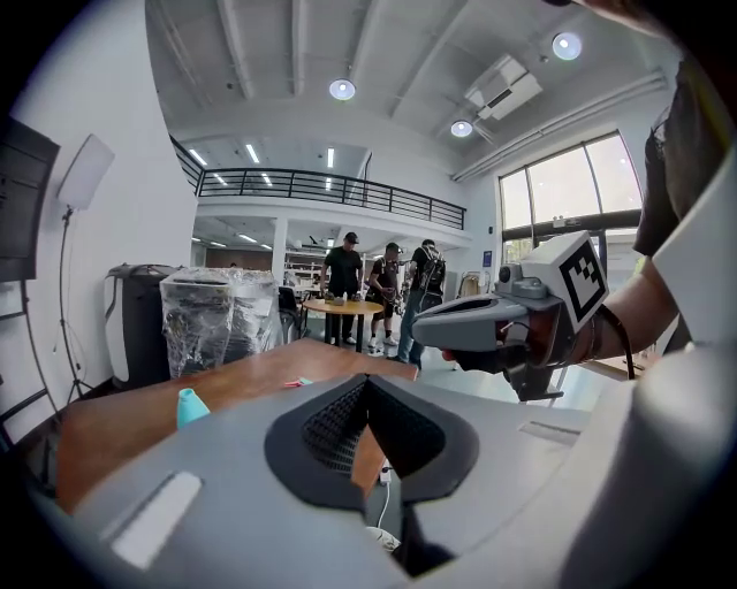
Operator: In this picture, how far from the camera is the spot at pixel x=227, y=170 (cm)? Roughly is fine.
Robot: 303 cm
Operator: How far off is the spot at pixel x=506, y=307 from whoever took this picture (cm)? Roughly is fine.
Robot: 12 cm
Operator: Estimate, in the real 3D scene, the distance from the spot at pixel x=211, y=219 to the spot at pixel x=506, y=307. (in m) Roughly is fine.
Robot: 5.58 m
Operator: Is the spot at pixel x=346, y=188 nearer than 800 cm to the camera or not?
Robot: yes
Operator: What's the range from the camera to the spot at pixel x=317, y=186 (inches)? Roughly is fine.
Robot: 149 in
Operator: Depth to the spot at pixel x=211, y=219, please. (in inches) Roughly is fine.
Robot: 134 in
